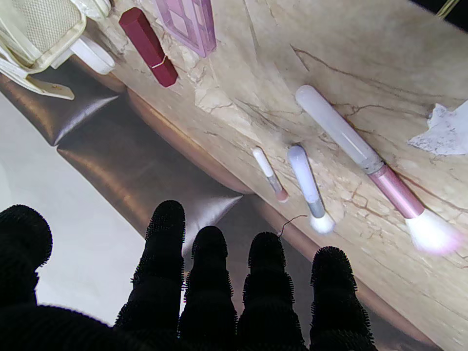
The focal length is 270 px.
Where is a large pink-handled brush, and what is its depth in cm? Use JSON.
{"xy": [436, 237], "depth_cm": 16.1}
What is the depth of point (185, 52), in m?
0.241
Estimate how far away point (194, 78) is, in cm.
27.1
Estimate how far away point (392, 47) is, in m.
0.102
